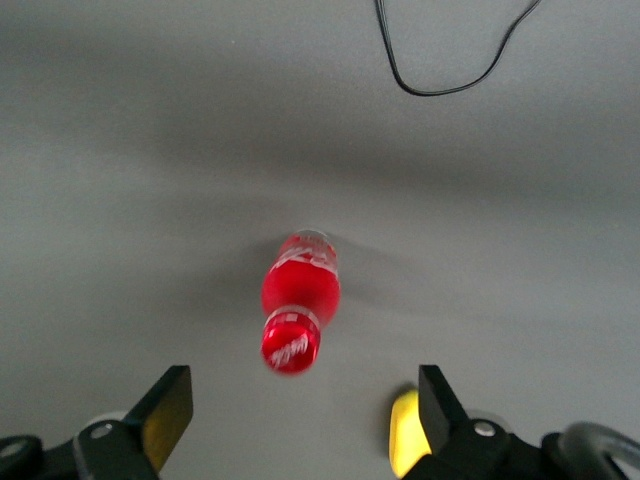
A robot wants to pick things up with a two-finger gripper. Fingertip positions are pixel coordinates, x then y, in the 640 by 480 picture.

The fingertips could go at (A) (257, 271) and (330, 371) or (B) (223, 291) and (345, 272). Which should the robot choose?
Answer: A

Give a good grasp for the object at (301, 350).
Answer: [[249, 315], [338, 332]]

